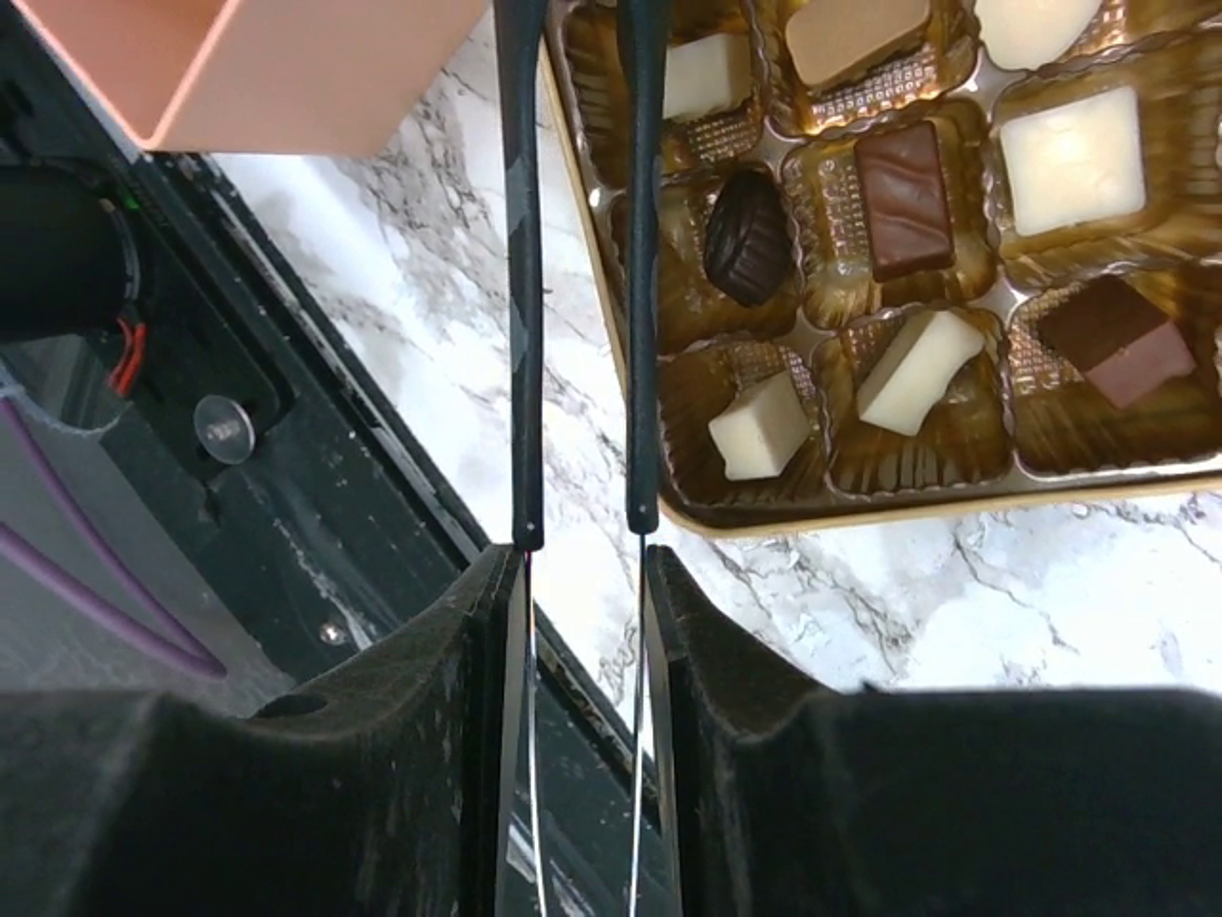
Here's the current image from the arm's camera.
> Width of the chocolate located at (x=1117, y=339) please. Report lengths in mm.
About 22mm across.
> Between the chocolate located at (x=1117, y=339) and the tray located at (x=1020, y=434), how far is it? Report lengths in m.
That's roughly 0.030m.
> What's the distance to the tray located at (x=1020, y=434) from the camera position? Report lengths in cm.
18.4cm.
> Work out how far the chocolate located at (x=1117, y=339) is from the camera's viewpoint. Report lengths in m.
Depth: 0.169m.
